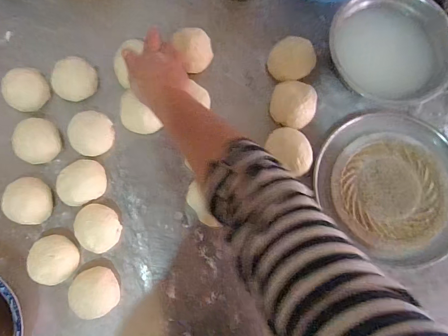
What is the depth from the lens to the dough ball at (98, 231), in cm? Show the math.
Edges: (97, 203), (97, 254)
Real span across the view ≈ 7.5 cm
Apparent span = 254 − 203 = 51 px
Focal length ≈ 320 px
Depth = focal length × real span ÷ apparent span = 320 × 7.5 ÷ 51 = 47.1 cm
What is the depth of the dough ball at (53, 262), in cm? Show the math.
Edges: (26, 260), (80, 260)
Real span across the view ≈ 7.7 cm
Apparent span = 80 − 26 = 54 px
Depth = focal length × real span ÷ apparent span = 320 × 7.7 ÷ 54 = 45.6 cm
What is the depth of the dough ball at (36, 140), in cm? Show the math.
Edges: (11, 141), (62, 141)
Real span across the view ≈ 7.6 cm
Apparent span = 62 − 11 = 51 px
Depth = focal length × real span ÷ apparent span = 320 × 7.6 ÷ 51 = 47.7 cm
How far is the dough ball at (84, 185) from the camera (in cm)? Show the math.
Edges: (55, 183), (107, 183)
Real span across the view ≈ 7.7 cm
Apparent span = 107 − 55 = 52 px
Depth = focal length × real span ÷ apparent span = 320 × 7.7 ÷ 52 = 47.4 cm
